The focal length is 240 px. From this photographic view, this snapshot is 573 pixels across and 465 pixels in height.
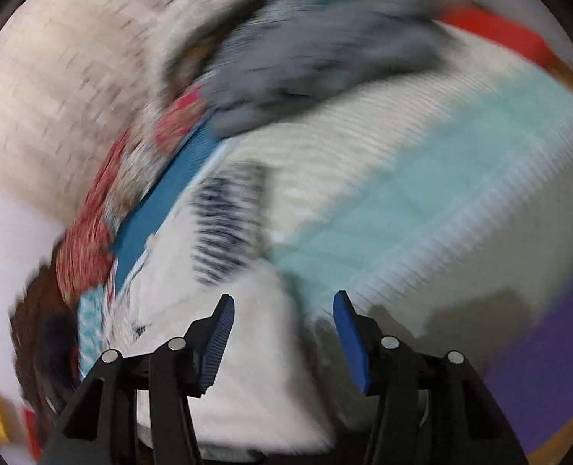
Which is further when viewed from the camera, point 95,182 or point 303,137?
point 95,182

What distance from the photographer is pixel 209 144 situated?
1.819 feet

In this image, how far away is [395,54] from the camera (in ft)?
0.639

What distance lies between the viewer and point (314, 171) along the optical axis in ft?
0.883

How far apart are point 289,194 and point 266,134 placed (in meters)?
0.159

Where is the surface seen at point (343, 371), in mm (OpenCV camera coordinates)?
(47, 111, 161)

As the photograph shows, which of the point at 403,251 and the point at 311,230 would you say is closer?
the point at 403,251

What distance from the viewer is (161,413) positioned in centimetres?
3.9

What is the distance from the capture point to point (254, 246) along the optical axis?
26.9 centimetres

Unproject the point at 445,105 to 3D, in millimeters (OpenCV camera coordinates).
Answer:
(166, -134, 177)

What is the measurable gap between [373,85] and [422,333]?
0.931ft

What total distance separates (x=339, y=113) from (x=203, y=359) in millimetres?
299

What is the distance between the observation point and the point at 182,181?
0.592 m

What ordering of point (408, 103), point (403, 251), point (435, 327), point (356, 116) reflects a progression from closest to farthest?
point (435, 327) < point (403, 251) < point (408, 103) < point (356, 116)

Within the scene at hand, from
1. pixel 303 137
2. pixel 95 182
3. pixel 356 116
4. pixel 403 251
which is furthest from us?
pixel 95 182

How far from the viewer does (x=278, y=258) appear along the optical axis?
0.842 ft

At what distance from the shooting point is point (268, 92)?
11.30 inches

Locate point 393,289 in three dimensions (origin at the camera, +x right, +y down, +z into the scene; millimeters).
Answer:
(81, 43, 161)

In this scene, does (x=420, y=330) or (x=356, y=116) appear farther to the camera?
(x=356, y=116)

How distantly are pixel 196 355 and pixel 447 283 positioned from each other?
0.530ft

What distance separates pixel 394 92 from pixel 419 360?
27.8 cm

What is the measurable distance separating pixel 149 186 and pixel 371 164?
83.3 cm

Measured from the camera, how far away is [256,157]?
0.374 meters
